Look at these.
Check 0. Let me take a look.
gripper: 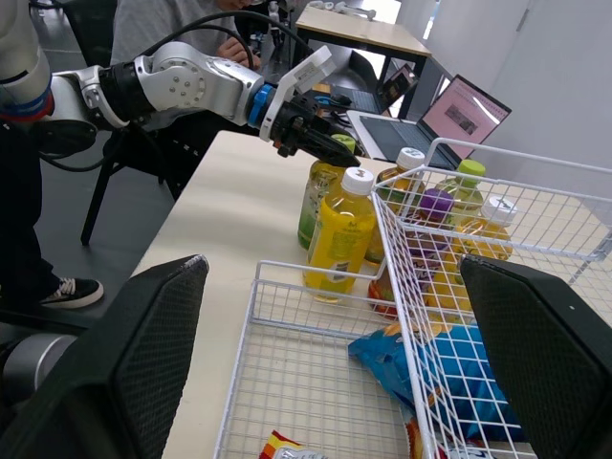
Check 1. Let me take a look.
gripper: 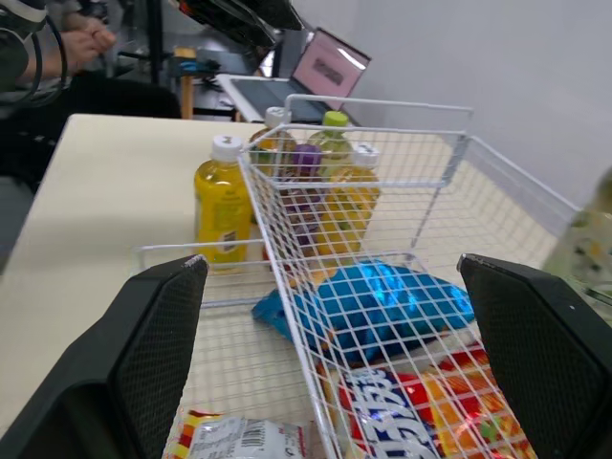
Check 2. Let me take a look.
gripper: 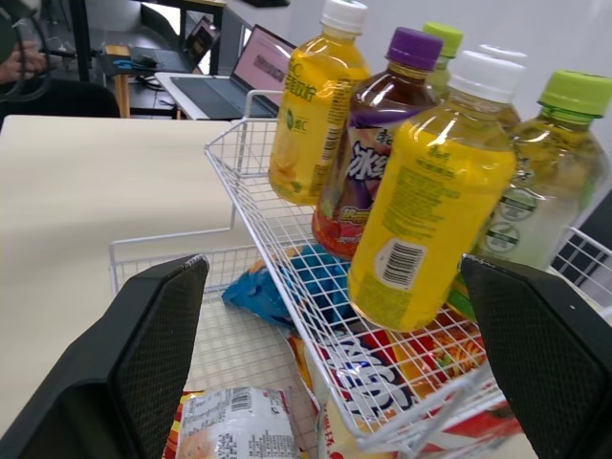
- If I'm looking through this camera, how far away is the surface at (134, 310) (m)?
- Approx. 0.067 metres
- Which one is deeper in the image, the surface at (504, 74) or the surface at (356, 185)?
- The surface at (356, 185)
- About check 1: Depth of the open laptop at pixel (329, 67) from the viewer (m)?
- Approx. 1.170 metres
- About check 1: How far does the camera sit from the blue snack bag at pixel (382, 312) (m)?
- Approx. 0.280 metres
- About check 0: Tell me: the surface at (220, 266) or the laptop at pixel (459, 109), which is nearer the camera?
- The surface at (220, 266)
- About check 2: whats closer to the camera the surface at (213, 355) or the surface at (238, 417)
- The surface at (238, 417)
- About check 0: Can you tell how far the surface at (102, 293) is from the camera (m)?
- Approx. 1.200 metres
